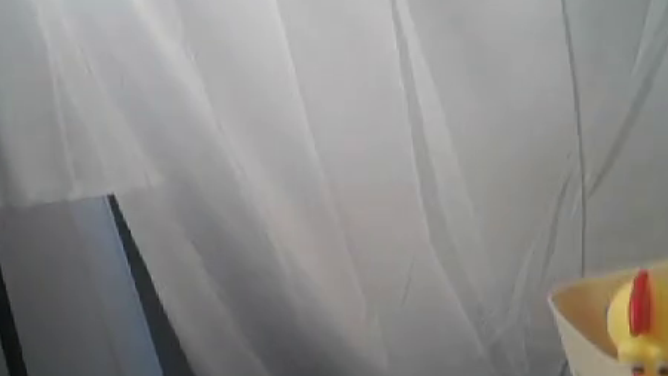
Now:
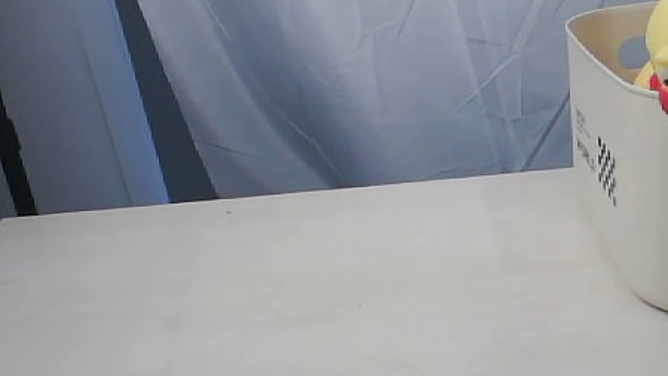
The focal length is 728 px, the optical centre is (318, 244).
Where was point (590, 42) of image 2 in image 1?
[574, 309]
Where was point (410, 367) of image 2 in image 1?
out of view
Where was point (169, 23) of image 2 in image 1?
[192, 316]
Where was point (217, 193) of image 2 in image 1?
out of view
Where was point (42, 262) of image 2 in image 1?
out of view
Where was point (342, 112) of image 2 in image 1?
out of view
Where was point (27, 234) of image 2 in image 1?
out of view
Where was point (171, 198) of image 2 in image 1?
out of view
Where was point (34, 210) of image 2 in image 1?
out of view
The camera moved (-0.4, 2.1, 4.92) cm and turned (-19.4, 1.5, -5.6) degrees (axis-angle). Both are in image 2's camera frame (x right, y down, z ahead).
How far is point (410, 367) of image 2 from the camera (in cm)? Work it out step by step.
In image 1: out of view, so can't triangulate
Depth by eye ≈ 45.1 cm
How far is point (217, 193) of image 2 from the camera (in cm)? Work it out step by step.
In image 1: out of view, so can't triangulate
Depth by eye ≈ 103.9 cm
